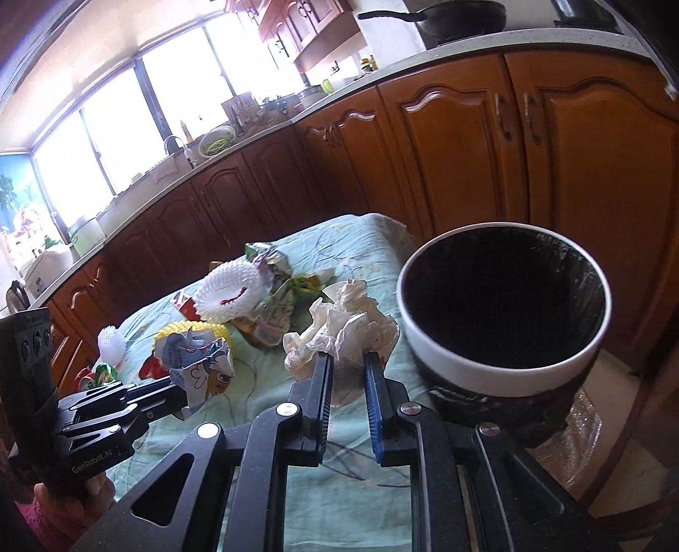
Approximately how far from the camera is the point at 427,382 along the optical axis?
19.1 cm

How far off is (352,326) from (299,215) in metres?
1.635

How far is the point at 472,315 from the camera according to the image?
29.4 cm

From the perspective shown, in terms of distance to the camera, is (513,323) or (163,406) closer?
(163,406)

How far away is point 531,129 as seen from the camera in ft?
1.155

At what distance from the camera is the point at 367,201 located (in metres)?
1.207

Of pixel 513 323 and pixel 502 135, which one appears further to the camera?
pixel 502 135

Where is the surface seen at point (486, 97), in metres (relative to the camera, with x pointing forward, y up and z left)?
(0.394, 0.428, -0.312)

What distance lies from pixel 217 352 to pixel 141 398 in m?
0.069

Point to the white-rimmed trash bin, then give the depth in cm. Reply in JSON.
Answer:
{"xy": [501, 374], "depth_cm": 13.1}

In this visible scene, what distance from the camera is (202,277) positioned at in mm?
1502

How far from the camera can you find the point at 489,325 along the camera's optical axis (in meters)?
0.284

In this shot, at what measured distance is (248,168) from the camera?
1.368 meters

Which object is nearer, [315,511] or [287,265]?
[315,511]

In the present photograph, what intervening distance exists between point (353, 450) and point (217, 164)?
5.229 ft

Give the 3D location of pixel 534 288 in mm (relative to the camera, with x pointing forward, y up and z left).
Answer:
(250, 3, -223)

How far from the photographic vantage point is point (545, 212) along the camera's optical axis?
0.453 metres

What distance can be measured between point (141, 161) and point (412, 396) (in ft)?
8.078

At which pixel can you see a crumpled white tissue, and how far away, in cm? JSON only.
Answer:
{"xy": [340, 327], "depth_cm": 12.8}
